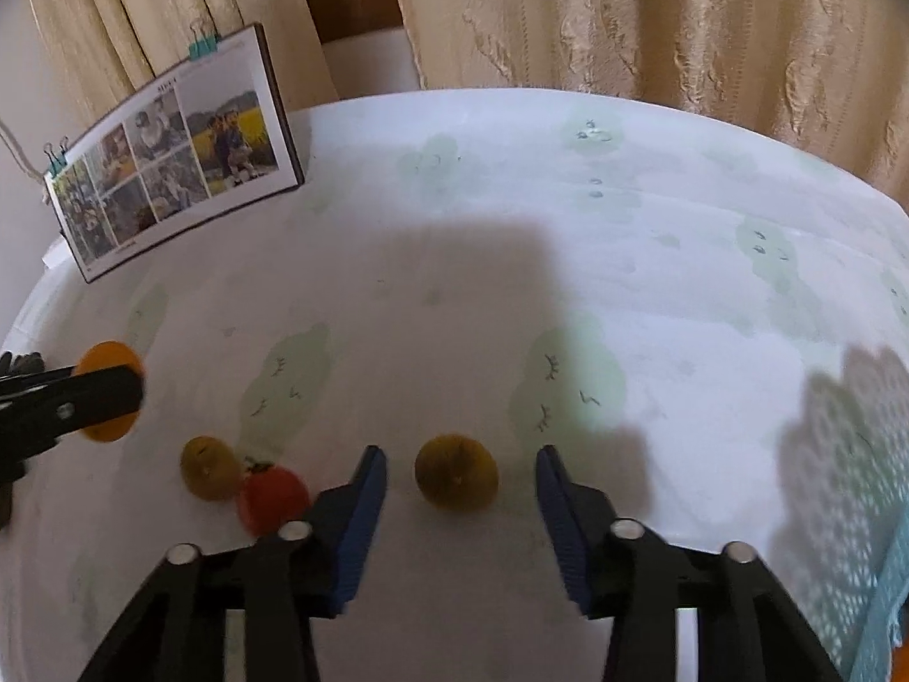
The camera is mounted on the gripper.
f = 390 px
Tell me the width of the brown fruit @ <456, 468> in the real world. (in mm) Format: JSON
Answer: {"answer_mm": 27}
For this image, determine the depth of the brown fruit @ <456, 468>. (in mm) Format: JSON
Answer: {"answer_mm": 115}
